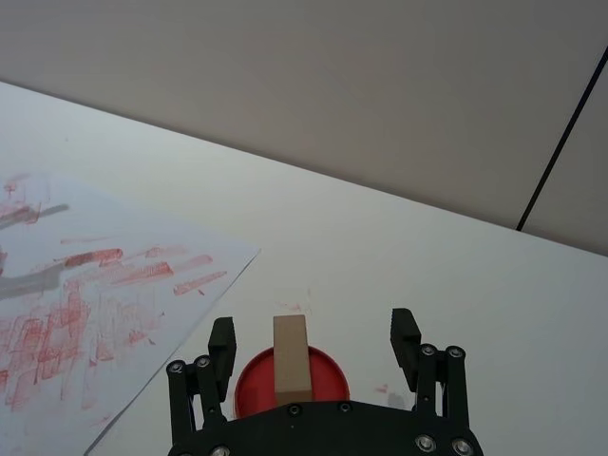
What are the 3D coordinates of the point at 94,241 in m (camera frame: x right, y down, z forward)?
(-0.175, 0.011, 0.308)

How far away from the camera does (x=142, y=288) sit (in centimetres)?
27.3

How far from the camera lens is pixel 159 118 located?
0.488 meters

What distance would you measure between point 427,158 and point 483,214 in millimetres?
85

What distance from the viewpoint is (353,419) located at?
10.5 centimetres

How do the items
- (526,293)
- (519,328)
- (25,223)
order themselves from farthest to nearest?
(25,223)
(526,293)
(519,328)

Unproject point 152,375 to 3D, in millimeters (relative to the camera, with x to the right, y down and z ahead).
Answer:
(-91, 88, 220)

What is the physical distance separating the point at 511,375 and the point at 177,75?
45.2 cm

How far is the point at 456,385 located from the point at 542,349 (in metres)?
0.162

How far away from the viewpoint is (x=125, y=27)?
44.2 centimetres

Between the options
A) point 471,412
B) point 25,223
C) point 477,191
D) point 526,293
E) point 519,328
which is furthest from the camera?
point 477,191

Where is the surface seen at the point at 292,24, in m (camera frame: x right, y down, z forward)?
(-0.014, -0.203, 0.369)

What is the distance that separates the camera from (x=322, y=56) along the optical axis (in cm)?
37.3

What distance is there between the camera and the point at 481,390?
9.03 inches

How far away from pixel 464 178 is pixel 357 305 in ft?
0.637

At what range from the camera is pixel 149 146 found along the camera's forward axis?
442mm

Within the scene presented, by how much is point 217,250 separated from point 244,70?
218 mm

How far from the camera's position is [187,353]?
0.766 feet

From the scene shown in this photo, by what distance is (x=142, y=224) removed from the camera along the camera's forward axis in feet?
1.081

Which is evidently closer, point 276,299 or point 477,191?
point 276,299

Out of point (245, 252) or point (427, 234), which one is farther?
point (427, 234)

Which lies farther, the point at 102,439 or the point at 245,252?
the point at 245,252

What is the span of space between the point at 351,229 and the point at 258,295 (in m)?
0.113
